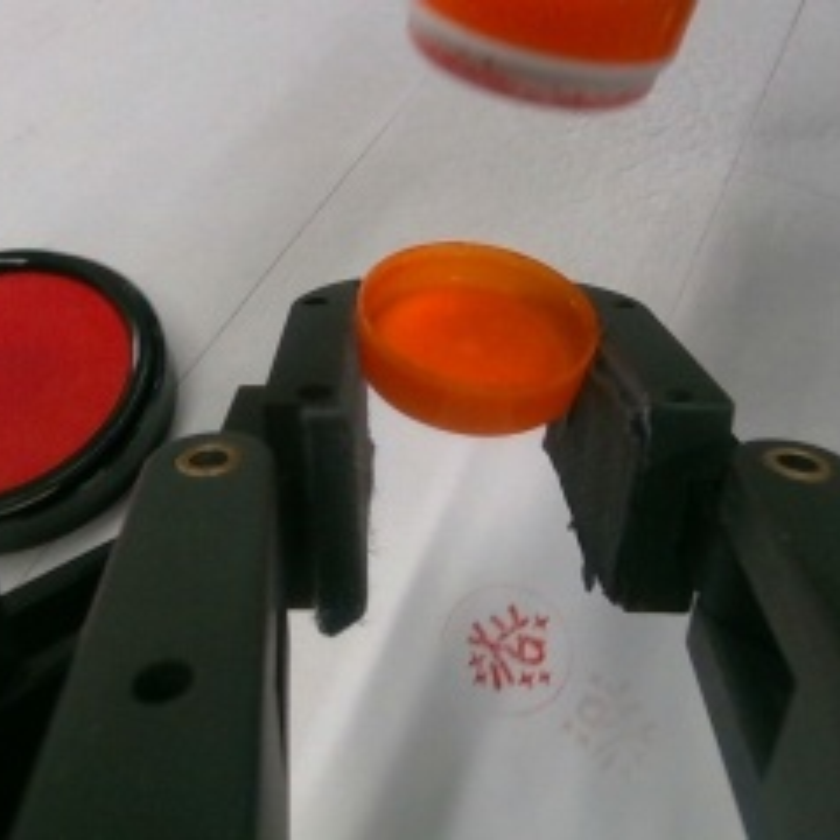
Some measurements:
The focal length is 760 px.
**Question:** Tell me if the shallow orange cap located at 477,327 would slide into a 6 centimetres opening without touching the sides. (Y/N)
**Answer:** Y

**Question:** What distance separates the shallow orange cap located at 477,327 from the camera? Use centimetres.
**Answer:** Roughly 8.1 centimetres

